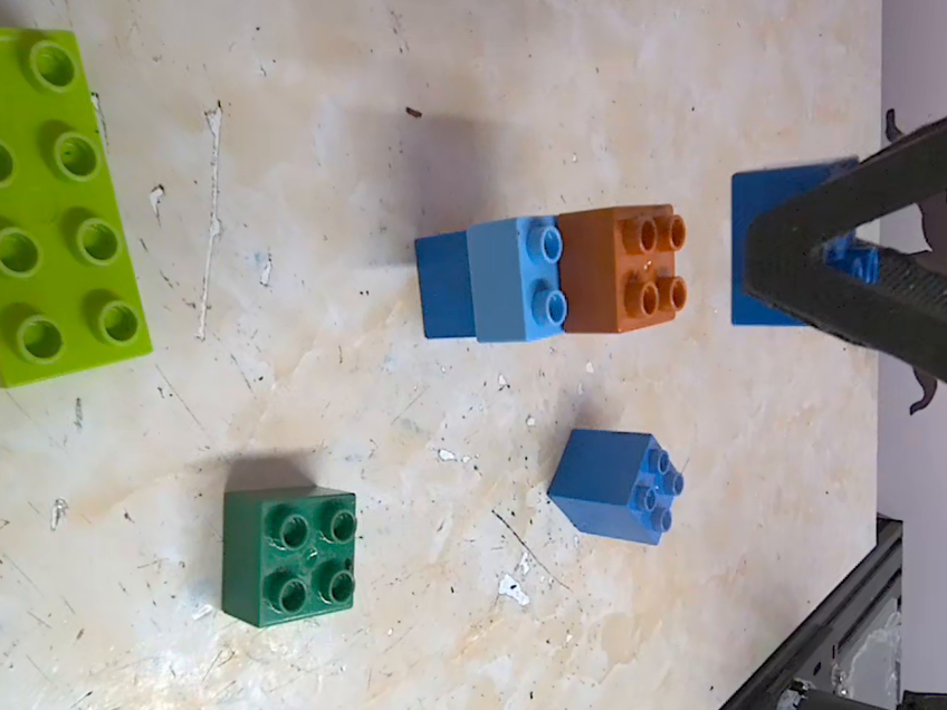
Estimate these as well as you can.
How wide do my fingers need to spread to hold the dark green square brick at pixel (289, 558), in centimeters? 3.6 centimeters
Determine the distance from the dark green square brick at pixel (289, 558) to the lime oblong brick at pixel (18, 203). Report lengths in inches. 3.9 inches
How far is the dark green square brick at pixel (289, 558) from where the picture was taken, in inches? 7.8 inches
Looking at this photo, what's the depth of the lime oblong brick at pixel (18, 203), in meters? 0.148 meters
